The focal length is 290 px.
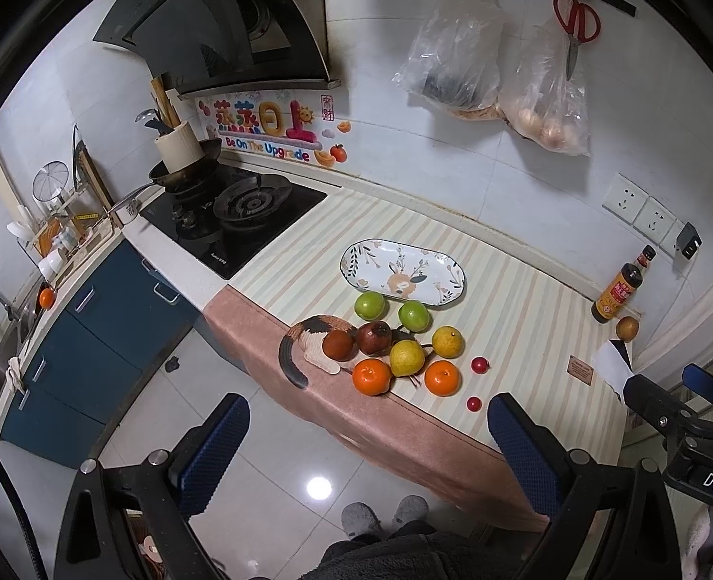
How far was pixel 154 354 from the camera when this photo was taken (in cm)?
127.1

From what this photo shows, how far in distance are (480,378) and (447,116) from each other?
55.9cm

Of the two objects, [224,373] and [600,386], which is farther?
[224,373]

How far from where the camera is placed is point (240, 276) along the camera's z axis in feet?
2.197

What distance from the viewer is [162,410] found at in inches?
46.55

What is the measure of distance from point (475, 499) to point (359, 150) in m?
0.879

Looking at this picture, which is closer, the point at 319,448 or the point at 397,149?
the point at 397,149

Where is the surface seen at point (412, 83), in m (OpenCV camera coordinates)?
(0.095, -0.371, 0.419)

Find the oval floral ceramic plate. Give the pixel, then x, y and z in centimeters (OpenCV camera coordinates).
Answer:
(403, 270), at (10.7, -4.4, 65.3)

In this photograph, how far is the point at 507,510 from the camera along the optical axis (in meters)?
0.359

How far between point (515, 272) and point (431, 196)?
0.297 metres

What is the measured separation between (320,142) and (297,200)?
198 millimetres

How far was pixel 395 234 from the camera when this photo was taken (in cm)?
73.8

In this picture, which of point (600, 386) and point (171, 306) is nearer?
point (600, 386)

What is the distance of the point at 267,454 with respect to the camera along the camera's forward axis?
3.549ft

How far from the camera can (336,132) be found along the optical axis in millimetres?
753

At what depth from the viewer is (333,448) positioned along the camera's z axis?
3.605ft

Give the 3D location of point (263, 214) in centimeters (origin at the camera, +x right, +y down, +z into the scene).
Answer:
(-25.9, -21.3, 76.6)

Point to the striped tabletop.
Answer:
[522, 310]
